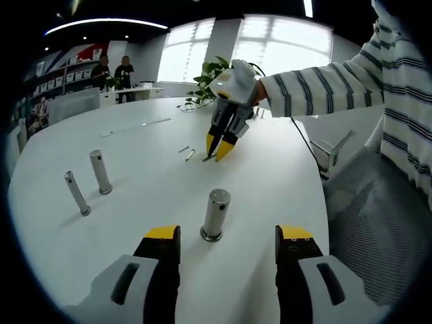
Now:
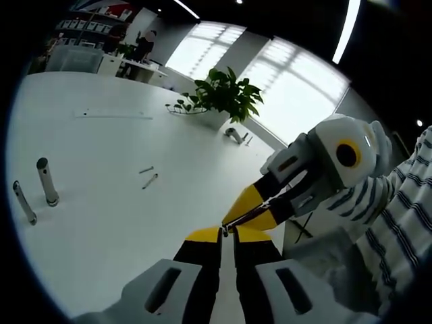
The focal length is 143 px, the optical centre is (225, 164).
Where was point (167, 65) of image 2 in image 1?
[159, 80]
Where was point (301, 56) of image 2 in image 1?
[277, 23]
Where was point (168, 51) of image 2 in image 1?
[154, 68]
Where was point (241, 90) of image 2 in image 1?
hidden
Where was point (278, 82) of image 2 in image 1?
[267, 54]
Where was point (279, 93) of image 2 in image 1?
[273, 64]
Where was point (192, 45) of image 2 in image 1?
[173, 53]
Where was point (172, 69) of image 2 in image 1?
[165, 81]
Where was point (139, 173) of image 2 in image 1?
[178, 152]
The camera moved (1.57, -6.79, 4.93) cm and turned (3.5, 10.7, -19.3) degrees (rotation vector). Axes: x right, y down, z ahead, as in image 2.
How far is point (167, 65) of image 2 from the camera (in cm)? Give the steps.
Match in image 1: (159, 80)
Lens distortion: too large to triangulate
Depth by eye ≈ 304.1 cm
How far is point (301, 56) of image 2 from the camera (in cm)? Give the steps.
Match in image 1: (277, 23)
Lens distortion: too large to triangulate
Depth by eye ≈ 178.9 cm
